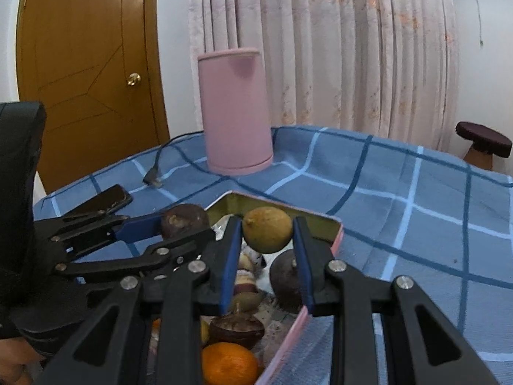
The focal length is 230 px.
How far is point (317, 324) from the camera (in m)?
0.159
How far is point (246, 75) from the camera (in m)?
0.358
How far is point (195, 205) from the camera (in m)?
0.165
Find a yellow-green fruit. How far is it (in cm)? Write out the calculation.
Pixel: (266, 226)
Endpoints: (242, 230), (292, 230)
Apparent size = 292 − 242 = 50 px
True size ≈ 2.4 cm
Depth = focal length × true size ÷ apparent size = 230 × 2.4 ÷ 50 = 11.0 cm
